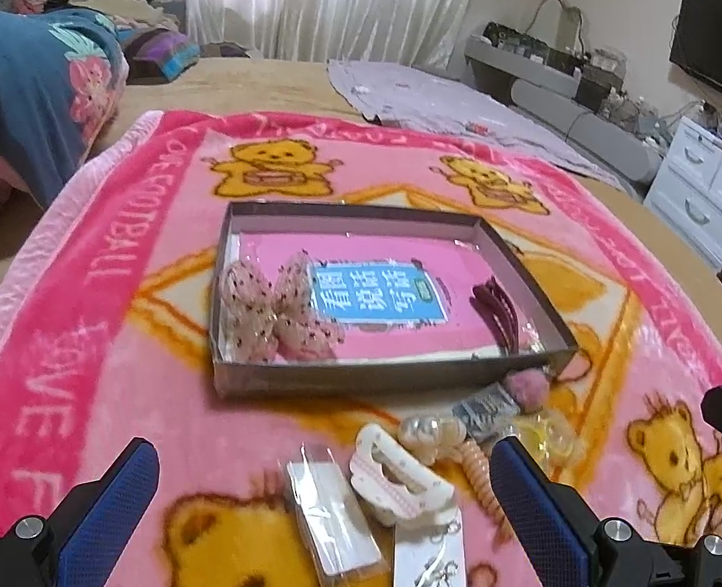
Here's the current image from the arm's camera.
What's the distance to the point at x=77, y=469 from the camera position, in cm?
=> 19.5 centimetres
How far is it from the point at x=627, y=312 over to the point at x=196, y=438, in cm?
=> 52.4 centimetres
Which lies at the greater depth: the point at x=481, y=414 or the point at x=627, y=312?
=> The point at x=627, y=312
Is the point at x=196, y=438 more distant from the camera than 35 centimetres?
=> No
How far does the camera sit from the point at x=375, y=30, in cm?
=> 239.1 centimetres
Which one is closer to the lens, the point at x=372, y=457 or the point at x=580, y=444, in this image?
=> The point at x=372, y=457
